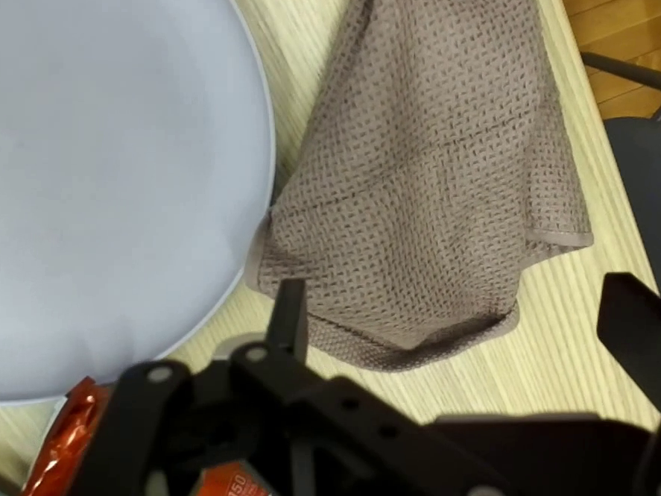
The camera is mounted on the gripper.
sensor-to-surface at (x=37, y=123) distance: 26.7 cm
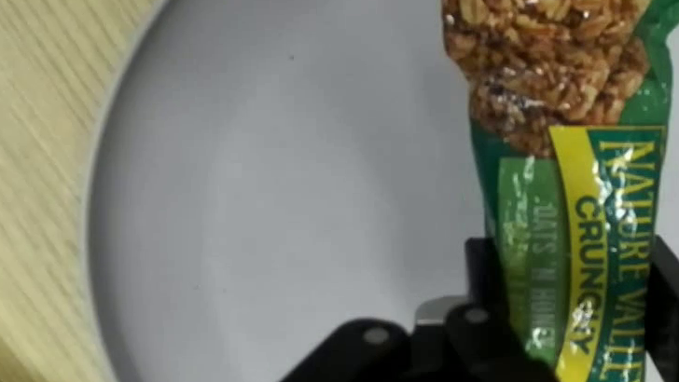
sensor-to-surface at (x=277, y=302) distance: 23.2 cm
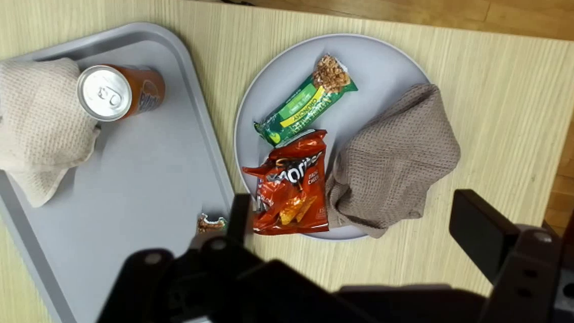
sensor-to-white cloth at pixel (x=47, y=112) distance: 39.7 cm
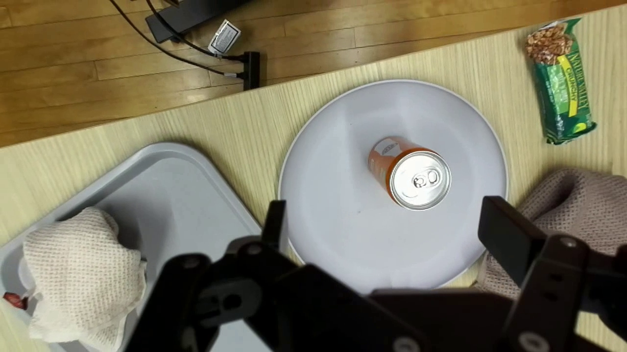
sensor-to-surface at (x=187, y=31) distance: 100.0 cm
